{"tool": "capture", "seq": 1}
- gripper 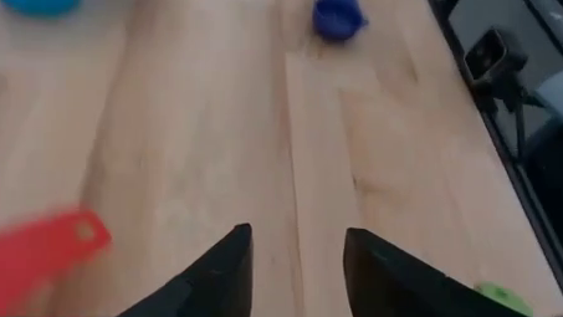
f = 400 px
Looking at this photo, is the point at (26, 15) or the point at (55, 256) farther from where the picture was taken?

The point at (26, 15).

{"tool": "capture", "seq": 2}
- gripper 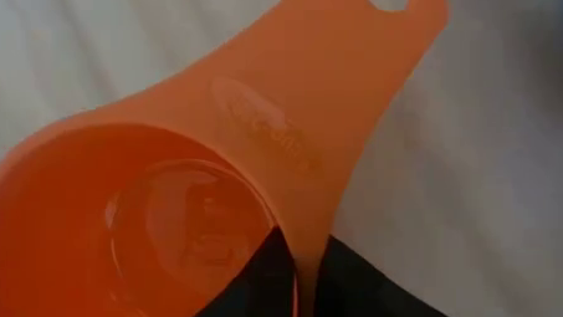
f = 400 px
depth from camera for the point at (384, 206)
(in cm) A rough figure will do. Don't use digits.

Fourteen centimetres.

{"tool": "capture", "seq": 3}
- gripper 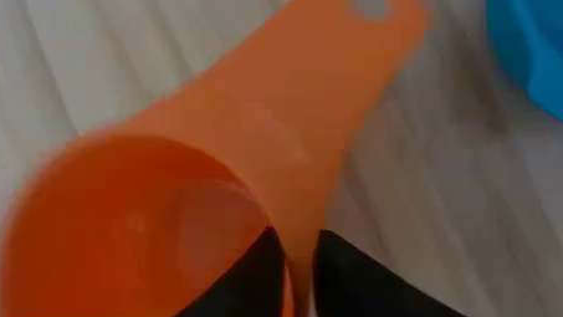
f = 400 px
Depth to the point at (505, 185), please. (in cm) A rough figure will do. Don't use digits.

Thirteen centimetres.

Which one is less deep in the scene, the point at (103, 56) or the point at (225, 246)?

The point at (225, 246).

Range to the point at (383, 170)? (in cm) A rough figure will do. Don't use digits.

Fourteen centimetres.

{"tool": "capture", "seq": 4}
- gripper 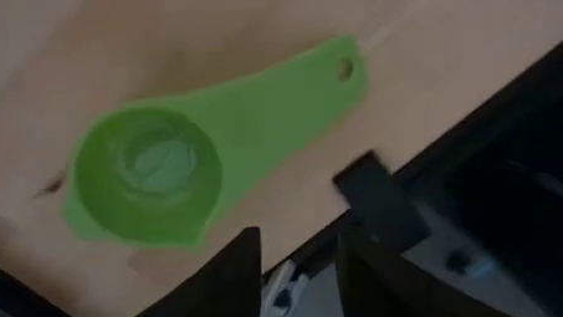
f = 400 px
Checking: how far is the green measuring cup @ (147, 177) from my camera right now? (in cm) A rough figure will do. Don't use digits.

Nineteen centimetres.

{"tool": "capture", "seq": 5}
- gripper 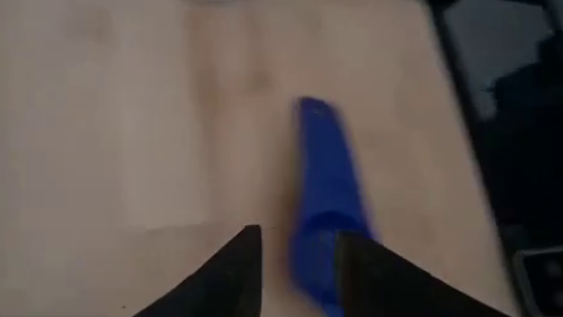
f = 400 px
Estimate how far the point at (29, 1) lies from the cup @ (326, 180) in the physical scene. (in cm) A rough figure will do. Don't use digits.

Eighteen centimetres.

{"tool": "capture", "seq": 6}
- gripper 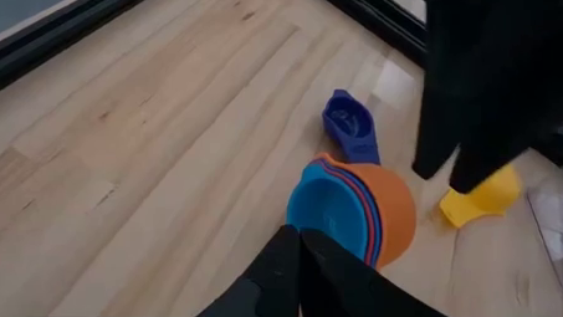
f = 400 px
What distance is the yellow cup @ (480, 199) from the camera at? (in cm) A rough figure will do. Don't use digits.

Forty-three centimetres.

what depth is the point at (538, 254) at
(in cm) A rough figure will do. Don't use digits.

Forty-four centimetres.

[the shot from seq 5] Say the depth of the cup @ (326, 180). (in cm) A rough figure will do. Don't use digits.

Twenty-two centimetres.

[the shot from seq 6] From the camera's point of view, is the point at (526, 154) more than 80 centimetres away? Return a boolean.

False

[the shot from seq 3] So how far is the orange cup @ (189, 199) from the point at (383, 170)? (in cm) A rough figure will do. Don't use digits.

Seven centimetres.

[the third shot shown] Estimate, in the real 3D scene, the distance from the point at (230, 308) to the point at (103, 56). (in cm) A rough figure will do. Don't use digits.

Fourteen centimetres.

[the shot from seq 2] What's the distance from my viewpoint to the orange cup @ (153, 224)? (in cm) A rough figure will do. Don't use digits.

Thirteen centimetres.

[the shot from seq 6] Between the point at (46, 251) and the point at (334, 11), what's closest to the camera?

The point at (46, 251).

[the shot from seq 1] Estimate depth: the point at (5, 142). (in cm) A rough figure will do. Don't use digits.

Twenty-five centimetres.

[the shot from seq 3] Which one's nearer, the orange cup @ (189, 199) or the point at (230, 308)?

The point at (230, 308).

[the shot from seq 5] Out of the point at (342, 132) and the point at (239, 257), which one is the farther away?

The point at (342, 132).

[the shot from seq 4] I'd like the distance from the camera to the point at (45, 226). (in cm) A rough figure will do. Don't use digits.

Twenty centimetres.

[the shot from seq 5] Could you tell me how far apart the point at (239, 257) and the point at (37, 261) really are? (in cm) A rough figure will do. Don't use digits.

Fourteen centimetres.

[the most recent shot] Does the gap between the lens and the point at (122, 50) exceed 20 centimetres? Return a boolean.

True

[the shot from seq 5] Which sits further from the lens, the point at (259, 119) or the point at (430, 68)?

The point at (430, 68).

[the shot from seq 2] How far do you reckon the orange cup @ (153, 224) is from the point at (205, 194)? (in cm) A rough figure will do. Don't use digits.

Two centimetres.

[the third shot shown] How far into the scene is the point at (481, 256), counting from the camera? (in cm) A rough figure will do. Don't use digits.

Thirteen centimetres.

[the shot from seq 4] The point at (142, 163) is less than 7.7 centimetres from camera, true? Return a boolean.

False

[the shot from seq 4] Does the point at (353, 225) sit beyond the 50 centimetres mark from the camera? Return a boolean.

False

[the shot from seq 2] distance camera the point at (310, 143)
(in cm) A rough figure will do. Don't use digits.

Eleven centimetres.

